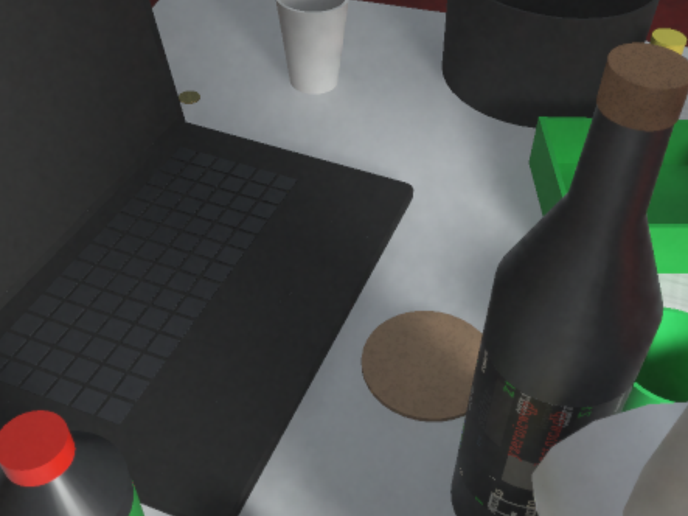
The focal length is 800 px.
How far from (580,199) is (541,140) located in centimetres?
38.7

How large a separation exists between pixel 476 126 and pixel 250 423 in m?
0.39

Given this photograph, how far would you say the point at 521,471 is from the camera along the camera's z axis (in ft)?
1.30

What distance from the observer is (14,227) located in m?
0.57

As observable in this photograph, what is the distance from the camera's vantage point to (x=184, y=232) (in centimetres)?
63.5

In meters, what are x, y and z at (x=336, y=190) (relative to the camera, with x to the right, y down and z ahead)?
(-0.006, -0.056, 0.673)

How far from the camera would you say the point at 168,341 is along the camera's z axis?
1.822 feet

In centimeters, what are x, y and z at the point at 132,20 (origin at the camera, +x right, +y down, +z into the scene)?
(-16.7, -18.8, 65.1)

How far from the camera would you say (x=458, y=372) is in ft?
1.80

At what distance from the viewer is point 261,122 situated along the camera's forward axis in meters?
0.76

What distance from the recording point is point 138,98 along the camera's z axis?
2.212 ft

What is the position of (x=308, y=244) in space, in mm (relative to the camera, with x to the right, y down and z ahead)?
(-28, -10, 626)

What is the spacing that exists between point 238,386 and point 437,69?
446mm

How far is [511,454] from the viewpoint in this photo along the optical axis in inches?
15.44

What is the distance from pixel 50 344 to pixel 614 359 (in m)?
0.38

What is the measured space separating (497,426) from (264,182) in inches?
13.94

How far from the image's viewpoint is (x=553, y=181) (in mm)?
638
